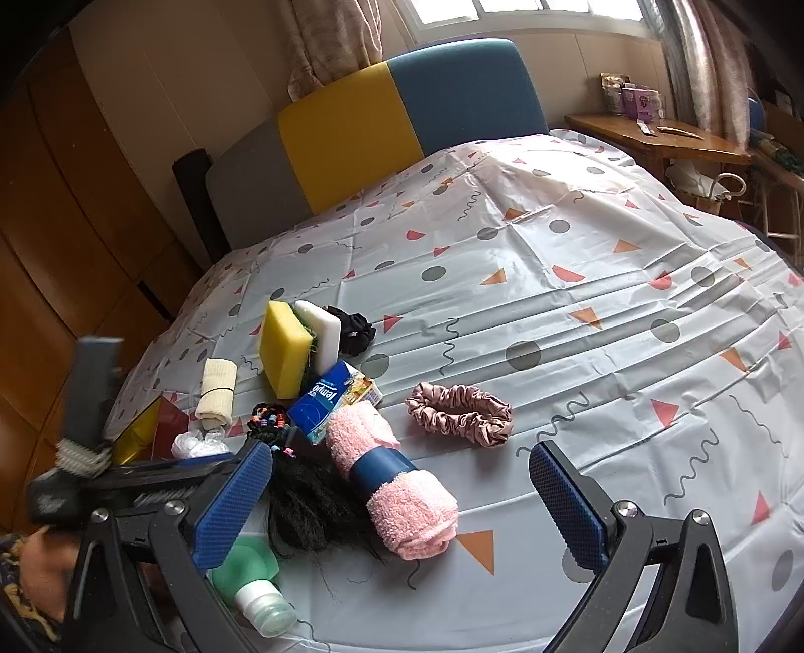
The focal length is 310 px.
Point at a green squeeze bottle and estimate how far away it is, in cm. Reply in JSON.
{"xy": [241, 581], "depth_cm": 15.0}
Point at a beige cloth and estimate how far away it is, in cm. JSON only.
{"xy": [213, 411], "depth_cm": 29.6}
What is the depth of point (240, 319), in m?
0.490
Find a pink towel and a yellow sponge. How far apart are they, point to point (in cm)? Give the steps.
Pink towel: pixel (414, 513), depth ≈ 15.7 cm
Yellow sponge: pixel (286, 341), depth ≈ 27.6 cm
Gap in the image plane ≈ 15.2 cm
Depth gap = 27.6 - 15.7 = 11.9 cm
Straight-line distance = √(gap in the image plane² + depth gap²) = √(15.2² + 11.9²) = 19.3 cm
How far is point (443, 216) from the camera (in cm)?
44.7
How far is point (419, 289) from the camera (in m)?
0.353
